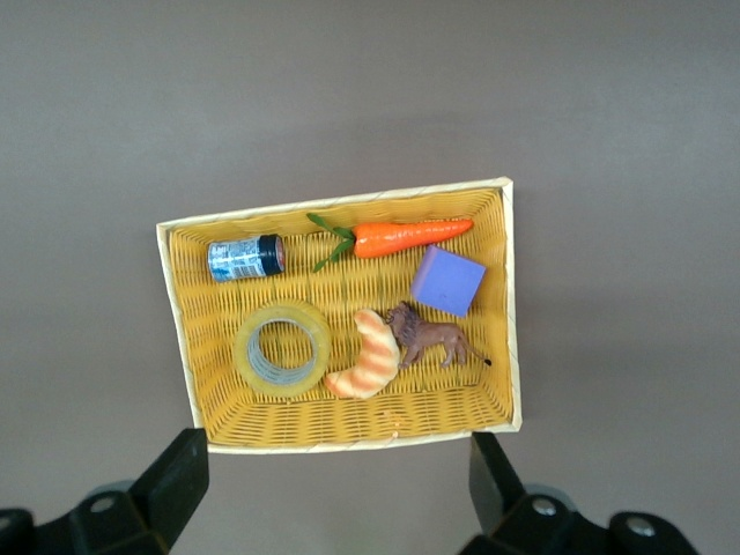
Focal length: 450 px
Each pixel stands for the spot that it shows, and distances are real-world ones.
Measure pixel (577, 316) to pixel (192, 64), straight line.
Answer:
0.557 meters
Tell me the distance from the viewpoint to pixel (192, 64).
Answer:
0.520 meters
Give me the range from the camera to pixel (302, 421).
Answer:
0.561 meters
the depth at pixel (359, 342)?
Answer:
0.569 meters
